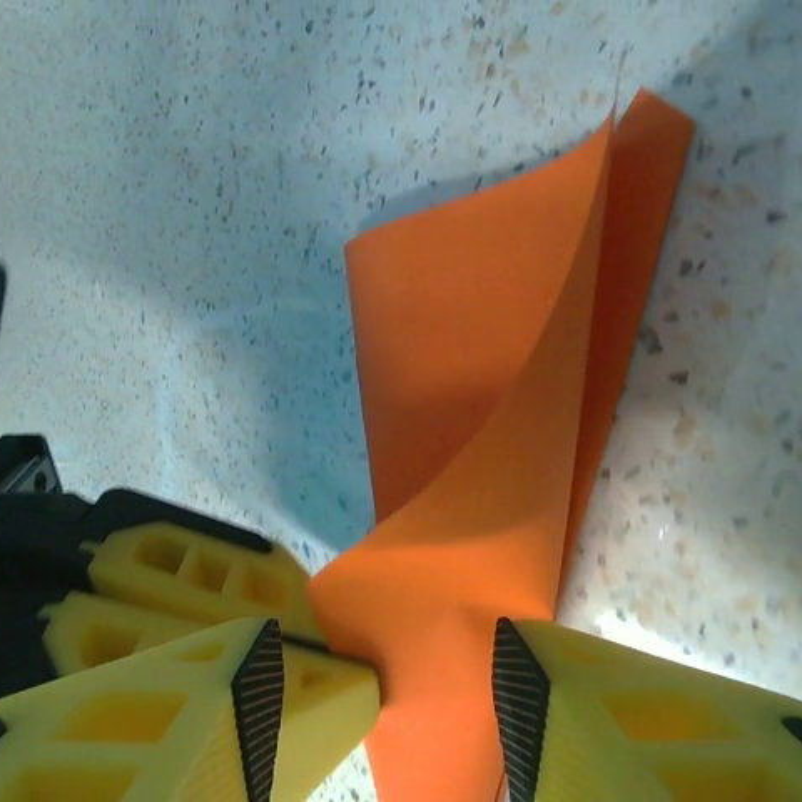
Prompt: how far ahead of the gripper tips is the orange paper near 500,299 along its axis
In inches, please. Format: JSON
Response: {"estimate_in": 2.2}

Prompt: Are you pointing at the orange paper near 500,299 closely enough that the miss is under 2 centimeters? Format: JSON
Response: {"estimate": false}

